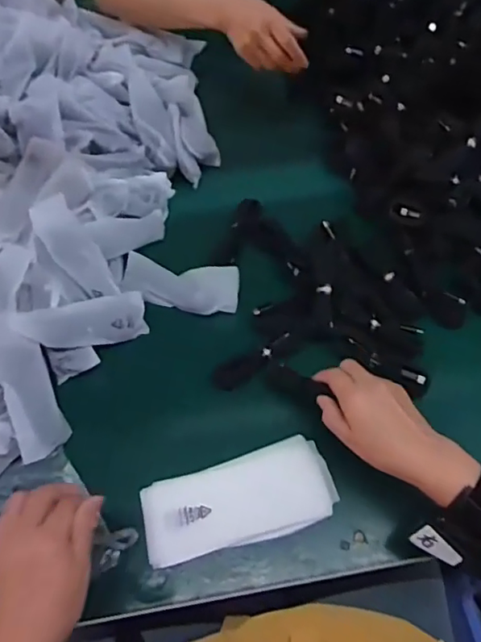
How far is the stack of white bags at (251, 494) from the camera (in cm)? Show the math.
Endpoints: (145, 534), (329, 472)
Real size ≈ 19.1 cm
Size in pixels = √((329 − 145)² + (534 − 472)²) = 194 px
Focal length ≈ 540 px
Depth = focal length × real size / size in pixels = 540 × 19.1 / 194 = 53.2 cm
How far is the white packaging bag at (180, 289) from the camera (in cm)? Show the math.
Endpoints: (123, 276), (238, 293)
Real size ≈ 14.0 cm
Size in pixels = √((238 − 123)² + (293 − 276)²) = 116 px
Depth = focal length × real size / size in pixels = 540 × 14.0 / 116 = 65.2 cm
